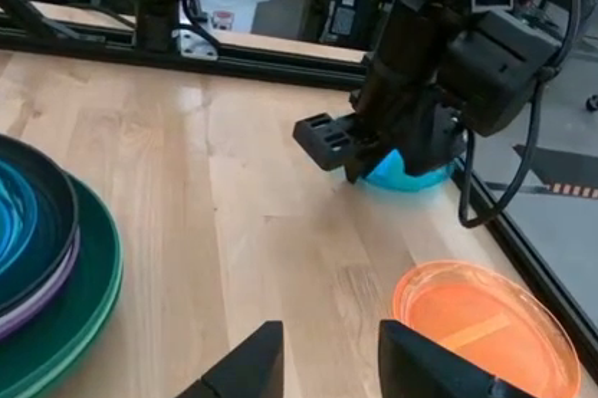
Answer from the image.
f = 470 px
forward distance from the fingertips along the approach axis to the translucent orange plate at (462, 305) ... 0.278 m
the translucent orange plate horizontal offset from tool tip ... Right: 0.149 m
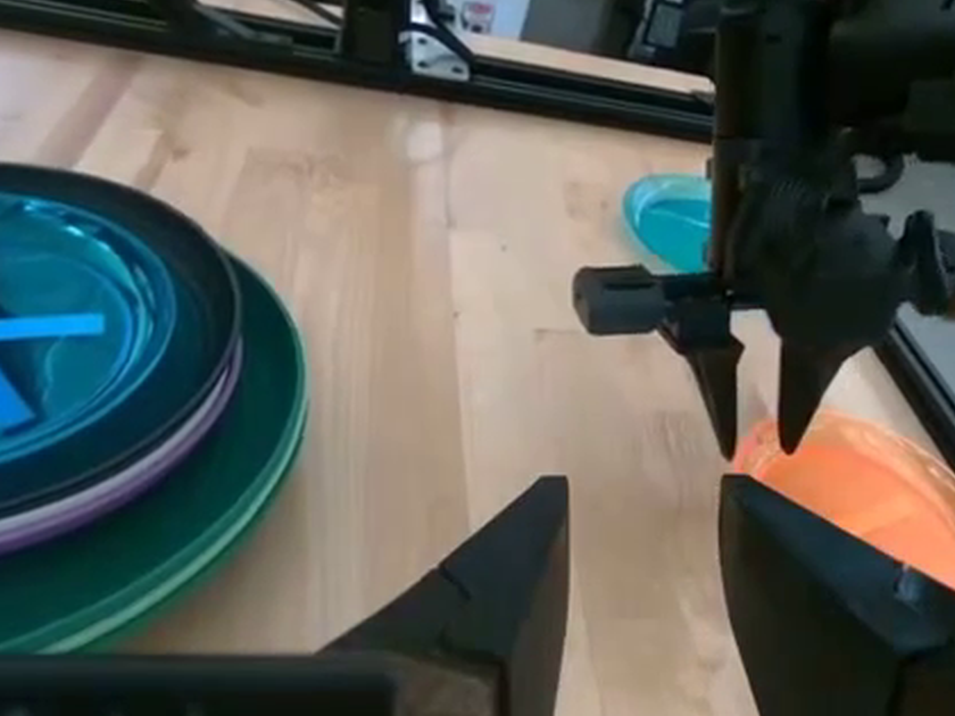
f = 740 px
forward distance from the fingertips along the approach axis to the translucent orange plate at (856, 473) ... 0.282 m
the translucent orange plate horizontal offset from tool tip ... Right: 0.155 m
